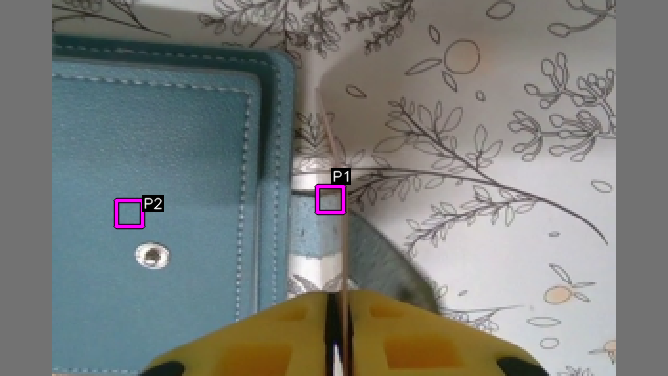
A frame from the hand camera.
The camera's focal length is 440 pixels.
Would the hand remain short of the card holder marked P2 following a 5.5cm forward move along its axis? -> No
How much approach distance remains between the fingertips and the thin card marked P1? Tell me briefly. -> Something like 3.8cm.
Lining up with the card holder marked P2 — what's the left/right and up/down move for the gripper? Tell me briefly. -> Translate 5.3cm left and 0.9cm up.
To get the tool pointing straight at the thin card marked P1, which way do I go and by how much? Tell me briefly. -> Move 0.2cm left and 0.4cm up.
